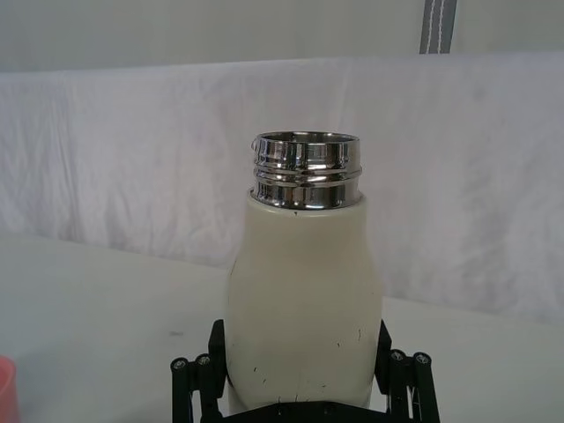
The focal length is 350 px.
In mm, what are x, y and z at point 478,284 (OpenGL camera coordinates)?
(268, -94, -481)

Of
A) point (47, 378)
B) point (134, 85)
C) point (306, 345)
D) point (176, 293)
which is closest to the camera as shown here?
point (306, 345)

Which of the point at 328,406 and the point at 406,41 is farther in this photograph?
the point at 406,41

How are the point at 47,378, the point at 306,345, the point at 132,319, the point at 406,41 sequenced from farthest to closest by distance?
1. the point at 406,41
2. the point at 132,319
3. the point at 47,378
4. the point at 306,345

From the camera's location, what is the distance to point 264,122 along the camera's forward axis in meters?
0.519

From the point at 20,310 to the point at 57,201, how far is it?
0.365m

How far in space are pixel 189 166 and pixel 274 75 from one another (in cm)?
21.0

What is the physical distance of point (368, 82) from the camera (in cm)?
45.6

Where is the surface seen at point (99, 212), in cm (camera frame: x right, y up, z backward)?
(-37.3, 0.9, -68.9)

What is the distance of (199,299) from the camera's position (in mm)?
447

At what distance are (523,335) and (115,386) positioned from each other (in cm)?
41.5

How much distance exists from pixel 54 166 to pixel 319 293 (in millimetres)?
759

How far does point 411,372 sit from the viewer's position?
0.476 feet

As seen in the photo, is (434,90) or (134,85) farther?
(134,85)

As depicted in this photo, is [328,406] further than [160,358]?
No

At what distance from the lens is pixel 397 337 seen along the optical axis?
1.220ft

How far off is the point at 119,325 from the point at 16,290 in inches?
7.76

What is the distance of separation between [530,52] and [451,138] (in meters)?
0.123

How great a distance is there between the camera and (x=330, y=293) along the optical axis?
124mm

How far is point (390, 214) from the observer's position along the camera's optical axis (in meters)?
0.494

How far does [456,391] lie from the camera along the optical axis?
29.9 cm

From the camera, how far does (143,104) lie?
58.6 centimetres

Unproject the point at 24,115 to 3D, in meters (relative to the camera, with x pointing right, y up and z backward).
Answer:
(-0.522, 0.202, -0.686)
